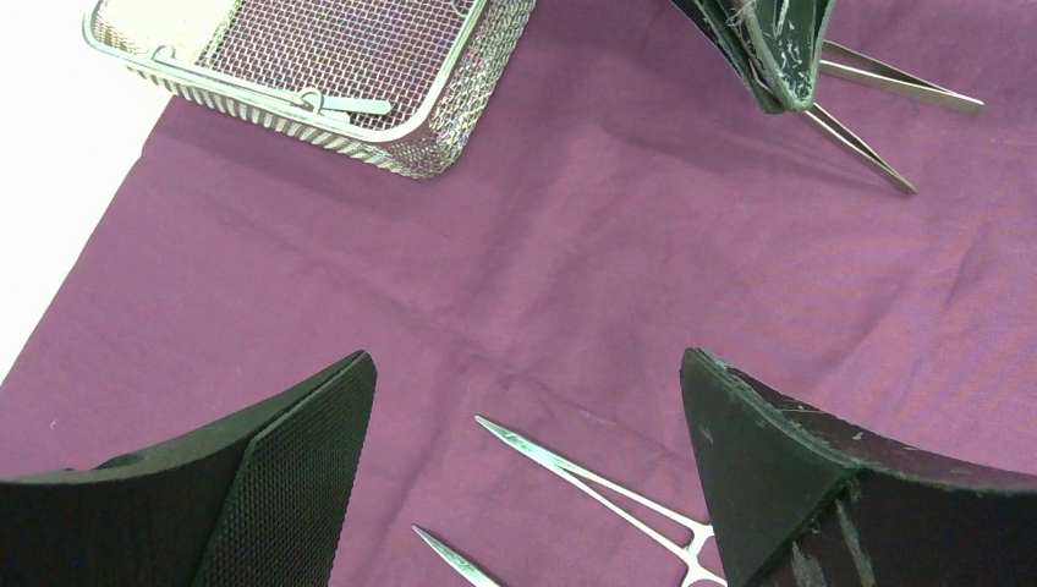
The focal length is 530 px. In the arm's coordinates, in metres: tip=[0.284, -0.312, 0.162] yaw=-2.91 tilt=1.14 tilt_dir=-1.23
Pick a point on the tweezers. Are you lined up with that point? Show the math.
Tweezers: pixel (866, 70)
Spot straight below the gripper: (587, 394)
Gap right in the picture ~ 0.158 m
Gap up in the picture ~ 0.171 m
Picture right, in the arm's axes = (cos(yaw), sin(yaw)) = (cos(-2.91), sin(-2.91)) = (-0.973, -0.230)
Picture up, in the arm's axes = (-sin(yaw), cos(yaw)) = (0.230, -0.973)
Move = gap right * picture right + gap up * picture up = 0.158 * (-0.973, -0.230) + 0.171 * (0.230, -0.973) = (-0.114, -0.203) m
Goal = tip + move = (0.284, -0.312) + (-0.114, -0.203) = (0.170, -0.515) m
Length of the move = sqrt((-0.114)**2 + (-0.203)**2) = 0.233 m
Lined up (within 0.02 m)? 0.233 >= 0.02, so no
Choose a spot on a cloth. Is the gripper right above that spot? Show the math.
Cloth: pixel (646, 223)
Spot straight below the gripper: (587, 394)
Gap right in the picture ~ 0.035 m
Gap up in the picture ~ 0.093 m
Picture right, in the arm's axes = (cos(yaw), sin(yaw)) = (cos(-2.91), sin(-2.91)) = (-0.973, -0.230)
Picture up, in the arm's axes = (-sin(yaw), cos(yaw)) = (0.230, -0.973)
Move = gap right * picture right + gap up * picture up = 0.035 * (-0.973, -0.230) + 0.093 * (0.230, -0.973) = (-0.013, -0.099) m
Goal = tip + move = (0.284, -0.312) + (-0.013, -0.099) = (0.271, -0.411) m
Length of the move = sqrt((-0.013)**2 + (-0.099)**2) = 0.100 m
Lined up (within 0.02 m)? 0.100 >= 0.02, so no
